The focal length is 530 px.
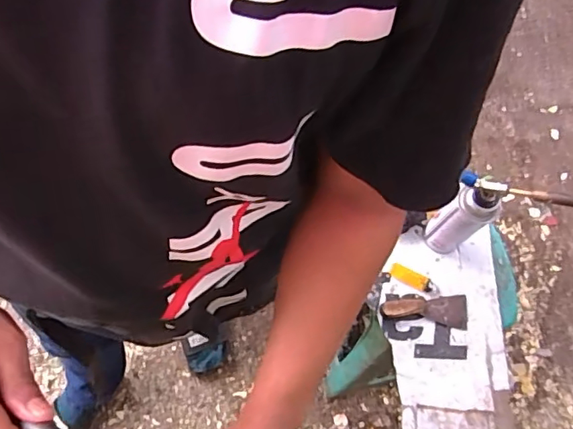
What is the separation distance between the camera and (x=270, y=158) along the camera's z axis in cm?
26.5

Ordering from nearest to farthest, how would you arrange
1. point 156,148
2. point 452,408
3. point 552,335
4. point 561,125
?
point 156,148, point 452,408, point 552,335, point 561,125

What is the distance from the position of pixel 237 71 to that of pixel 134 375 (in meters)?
1.177

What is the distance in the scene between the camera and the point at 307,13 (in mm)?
200

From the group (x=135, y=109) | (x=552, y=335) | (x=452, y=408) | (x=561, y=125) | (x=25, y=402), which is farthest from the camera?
(x=561, y=125)

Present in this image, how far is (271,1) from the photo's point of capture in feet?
0.633

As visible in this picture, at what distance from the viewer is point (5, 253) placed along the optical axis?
1.027ft

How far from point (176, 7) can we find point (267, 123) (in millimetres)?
68

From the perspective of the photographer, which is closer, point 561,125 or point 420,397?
point 420,397

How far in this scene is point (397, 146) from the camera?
12.53 inches

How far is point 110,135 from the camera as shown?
230 mm

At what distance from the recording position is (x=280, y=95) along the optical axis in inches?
9.06

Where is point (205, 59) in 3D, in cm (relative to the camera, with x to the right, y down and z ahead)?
(-3.1, -5.9, 20.3)

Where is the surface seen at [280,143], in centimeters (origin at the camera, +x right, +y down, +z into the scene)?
(-0.3, -3.4, 25.6)

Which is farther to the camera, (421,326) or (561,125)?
(561,125)

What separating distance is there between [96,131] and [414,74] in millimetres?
147

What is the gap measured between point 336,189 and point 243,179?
129 mm

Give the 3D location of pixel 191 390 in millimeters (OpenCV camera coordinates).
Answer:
(-223, 413, 1248)

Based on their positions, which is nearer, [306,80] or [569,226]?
[306,80]

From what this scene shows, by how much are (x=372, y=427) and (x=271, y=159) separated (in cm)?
111.4

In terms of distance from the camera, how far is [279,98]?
9.09 inches

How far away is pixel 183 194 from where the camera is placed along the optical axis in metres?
0.288

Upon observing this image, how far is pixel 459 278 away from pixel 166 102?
783 mm
